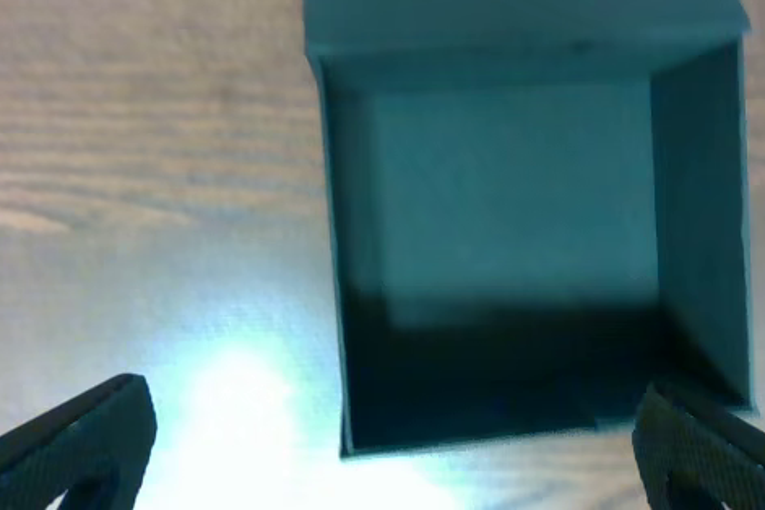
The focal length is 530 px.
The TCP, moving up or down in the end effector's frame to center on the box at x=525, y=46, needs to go 3.8 cm up.
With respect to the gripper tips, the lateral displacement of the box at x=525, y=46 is 6.0 cm to the right.
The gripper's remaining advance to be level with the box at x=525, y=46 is 17.2 cm.
